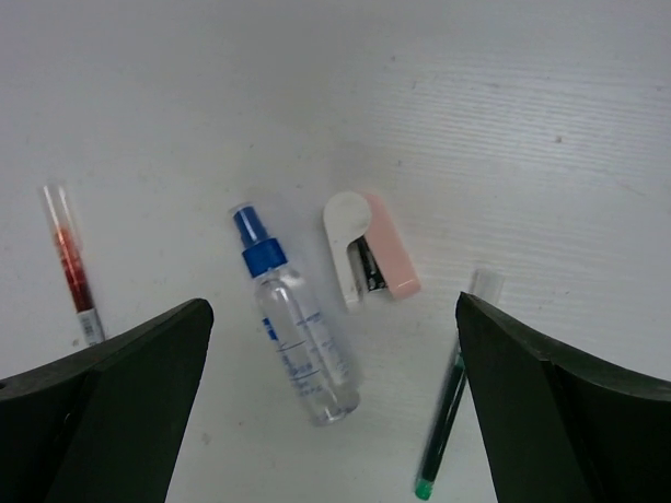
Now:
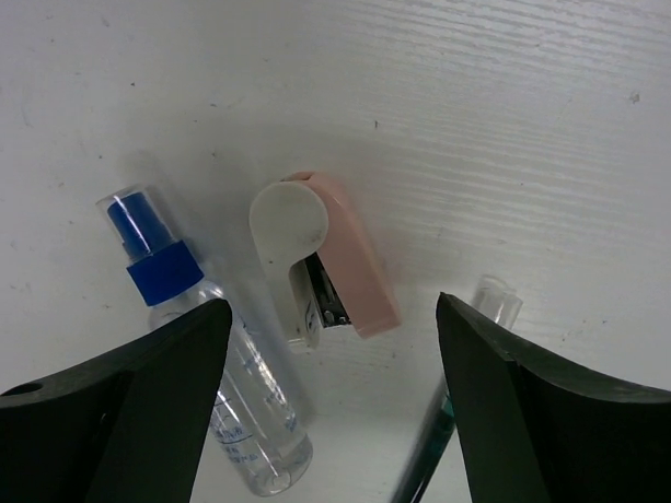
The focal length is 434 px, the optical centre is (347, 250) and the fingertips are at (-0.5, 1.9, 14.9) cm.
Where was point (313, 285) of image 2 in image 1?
[361, 261]
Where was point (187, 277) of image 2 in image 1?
[278, 259]
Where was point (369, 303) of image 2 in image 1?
[399, 271]
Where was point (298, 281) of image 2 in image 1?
[352, 258]
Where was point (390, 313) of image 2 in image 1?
[415, 279]
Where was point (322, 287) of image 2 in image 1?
[367, 263]
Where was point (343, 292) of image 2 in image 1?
[381, 264]
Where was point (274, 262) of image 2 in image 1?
[337, 242]
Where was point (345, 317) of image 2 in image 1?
[383, 283]
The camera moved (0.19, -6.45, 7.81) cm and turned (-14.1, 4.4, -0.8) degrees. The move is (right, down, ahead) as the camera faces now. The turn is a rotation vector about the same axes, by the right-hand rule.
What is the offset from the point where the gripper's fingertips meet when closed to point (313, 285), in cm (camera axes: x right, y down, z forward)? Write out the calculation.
Match in image 1: (361, 261)
Lens distortion: small
Corrected for the turn = (361, 261) rotated by (14.1, -4.4, 0.8) degrees = (328, 152)
Disparity in y = 152 - 285 = -133 px
Pixels from centre = 152 - 250 = -98 px
Depth = (focal length * move down - pixels from centre * move ahead) / disparity = (434 * (-6.45) - (-98) * 7.81) / (-133) = (-2799.3 - (-765.38)) / (-133) = -2033.92 / (-133) = 15.3 cm
Right of the camera = (x - centre x) * depth / focal length = (313 - 347) * 15.3 / 434 = -1.2 cm
Down from the camera = (y - centre y) * depth / focal length = (285 - 250) * 15.3 / 434 = 1.2 cm
From the fingertips = (right, down, depth) - fingertips = (-1.2, 1.2, 15.3) - (-0.5, 1.9, 14.9) = (-0.7, -0.7, 0.4) cm
Would closing now pinch that exact spot? maybe
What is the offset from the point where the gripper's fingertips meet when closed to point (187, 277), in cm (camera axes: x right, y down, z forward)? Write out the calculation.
Match in image 1: (278, 259)
Lens distortion: small
Corrected for the turn = (278, 259) rotated by (14.1, -4.4, 0.8) degrees = (242, 148)
Disparity in y = 148 - 277 = -129 px
Pixels from centre = 148 - 250 = -102 px
Depth = (focal length * move down - pixels from centre * move ahead) / disparity = (434 * (-6.45) - (-102) * 7.81) / (-129) = (-2799.3 - (-796.62)) / (-129) = -2002.68 / (-129) = 15.5 cm
Right of the camera = (x - centre x) * depth / focal length = (187 - 347) * 15.5 / 434 = -5.7 cm
Down from the camera = (y - centre y) * depth / focal length = (277 - 250) * 15.5 / 434 = 1.0 cm
From the fingertips = (right, down, depth) - fingertips = (-5.7, 1.0, 15.5) - (-0.5, 1.9, 14.9) = (-5.2, -0.9, 0.6) cm
Would closing now pinch that exact spot? no
